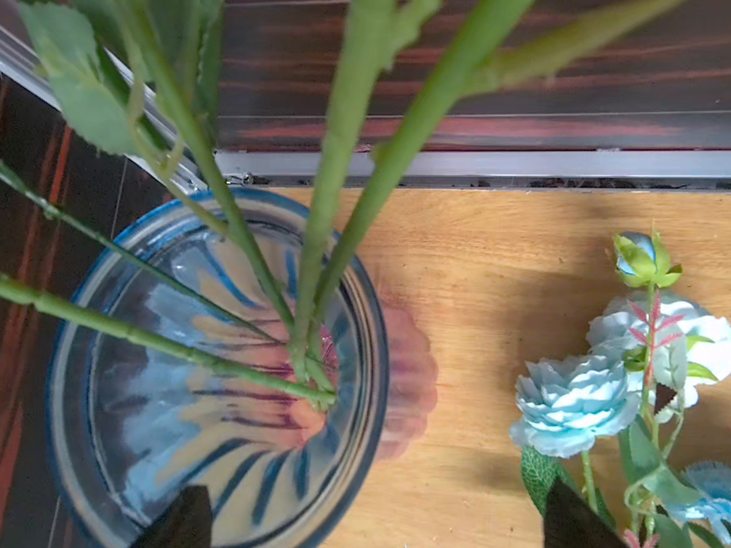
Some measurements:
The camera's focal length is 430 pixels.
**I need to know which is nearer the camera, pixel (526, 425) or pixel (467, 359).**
pixel (526, 425)

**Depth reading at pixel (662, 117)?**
283 millimeters

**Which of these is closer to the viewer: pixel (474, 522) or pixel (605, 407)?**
pixel (605, 407)

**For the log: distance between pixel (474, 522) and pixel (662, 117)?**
282 millimeters

